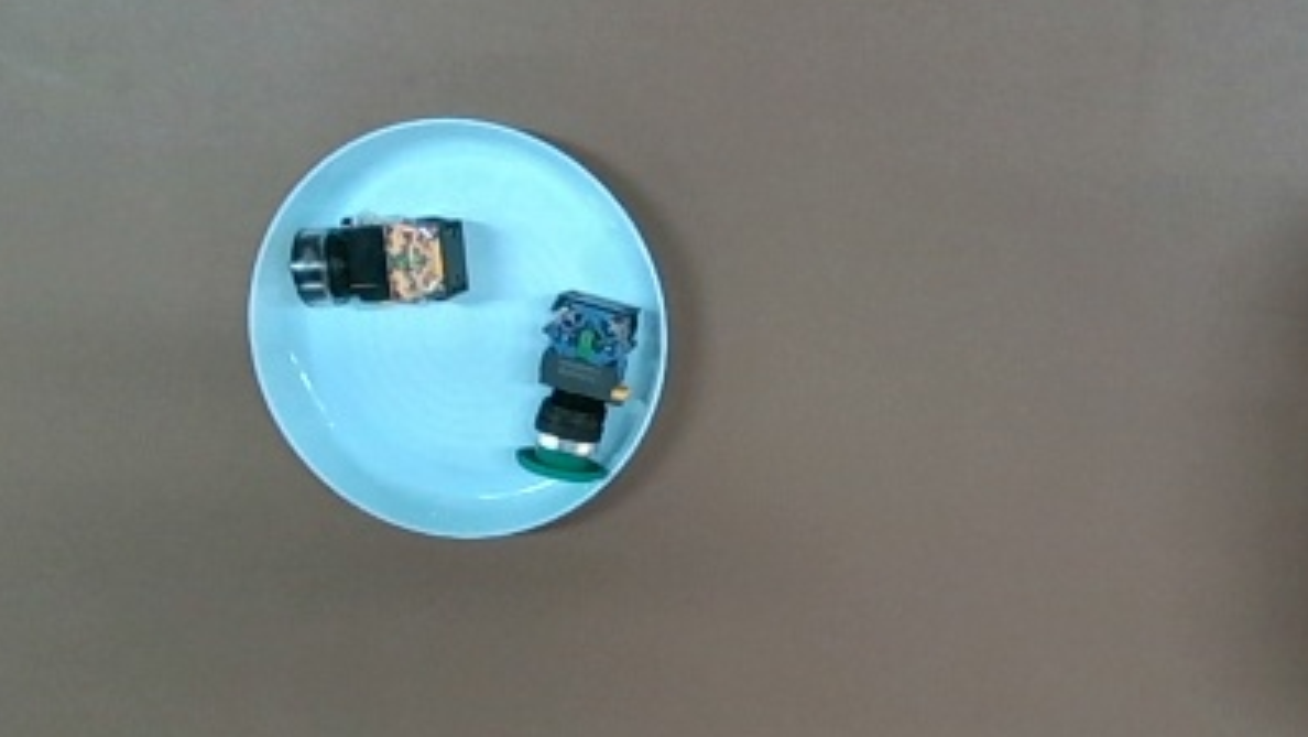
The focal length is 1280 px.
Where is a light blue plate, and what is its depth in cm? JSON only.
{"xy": [401, 401], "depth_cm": 57.8}
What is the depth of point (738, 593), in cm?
58.8
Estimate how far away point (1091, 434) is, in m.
0.568
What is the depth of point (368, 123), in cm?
56.4
